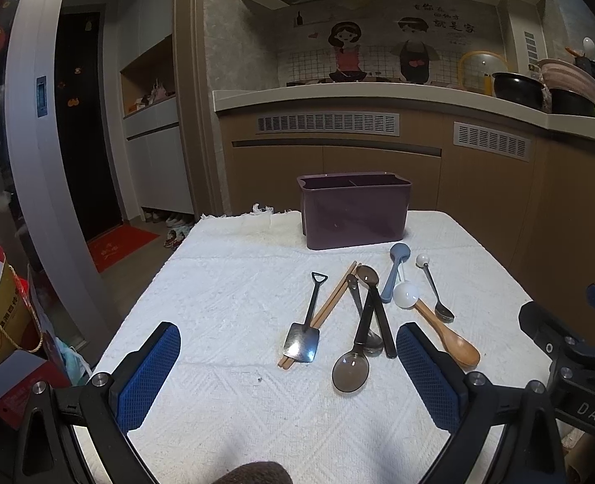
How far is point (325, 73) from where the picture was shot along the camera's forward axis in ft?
4.204

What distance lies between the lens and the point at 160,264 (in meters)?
1.391

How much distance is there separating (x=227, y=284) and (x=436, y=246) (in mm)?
359

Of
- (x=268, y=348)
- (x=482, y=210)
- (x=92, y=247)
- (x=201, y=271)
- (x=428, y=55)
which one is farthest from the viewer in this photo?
(x=92, y=247)

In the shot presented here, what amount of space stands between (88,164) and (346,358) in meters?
2.427

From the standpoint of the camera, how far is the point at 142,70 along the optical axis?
1.547m

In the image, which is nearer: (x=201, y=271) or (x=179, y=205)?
(x=201, y=271)

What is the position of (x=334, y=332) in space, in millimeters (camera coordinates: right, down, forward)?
(41, 100, 269)

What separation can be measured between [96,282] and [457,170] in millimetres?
1356

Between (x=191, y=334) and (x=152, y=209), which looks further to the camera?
(x=152, y=209)

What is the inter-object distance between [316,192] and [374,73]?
4.042 feet

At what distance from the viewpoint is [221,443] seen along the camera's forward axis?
155 mm

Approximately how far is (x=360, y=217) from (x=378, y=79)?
1.186m

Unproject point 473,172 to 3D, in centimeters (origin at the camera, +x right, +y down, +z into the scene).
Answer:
(60.2, -24.0, 70.3)

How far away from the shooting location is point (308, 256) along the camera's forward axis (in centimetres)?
40.9

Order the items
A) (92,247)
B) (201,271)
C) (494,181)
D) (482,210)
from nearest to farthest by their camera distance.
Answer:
(201,271) → (494,181) → (482,210) → (92,247)

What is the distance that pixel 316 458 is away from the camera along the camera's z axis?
0.472ft

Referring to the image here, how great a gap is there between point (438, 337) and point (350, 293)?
12.8 cm

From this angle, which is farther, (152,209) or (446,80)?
(152,209)

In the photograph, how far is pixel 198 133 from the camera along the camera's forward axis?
101.0cm

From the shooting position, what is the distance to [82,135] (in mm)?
1456

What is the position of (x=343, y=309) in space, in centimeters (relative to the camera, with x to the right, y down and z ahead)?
(5.6, 8.2, 30.0)

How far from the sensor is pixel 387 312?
0.950 feet
